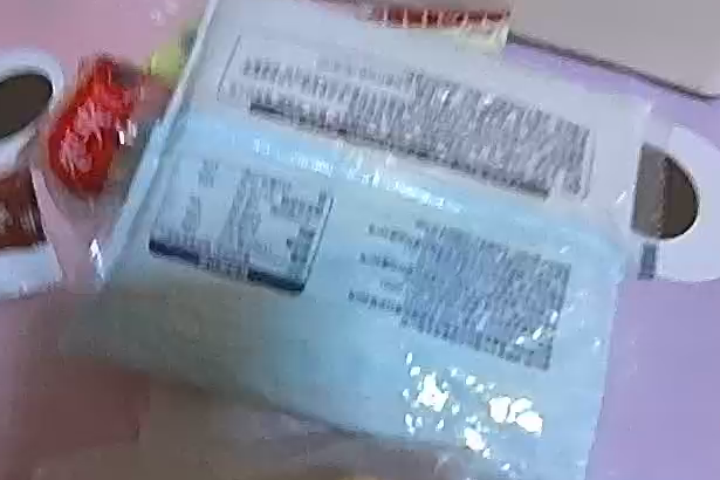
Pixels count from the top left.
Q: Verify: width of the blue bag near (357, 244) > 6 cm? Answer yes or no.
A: yes
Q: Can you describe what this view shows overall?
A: A shiny plastic packet, pale blue with a whitish upper part and covered in blurry dark print, fills most of the view. Around it are a small red wrapped item and white items with dark brown rounded shapes, all on a pink and purple surface. The picture is blurry, with bright glare on the plastic.
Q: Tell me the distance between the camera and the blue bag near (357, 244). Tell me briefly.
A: Roughly 18.4 cm from the viewpoint.
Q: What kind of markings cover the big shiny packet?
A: Blocks of small dark print, too blurry to read.
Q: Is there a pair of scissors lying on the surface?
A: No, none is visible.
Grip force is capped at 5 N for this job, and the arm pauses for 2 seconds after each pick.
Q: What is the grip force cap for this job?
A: 5 N
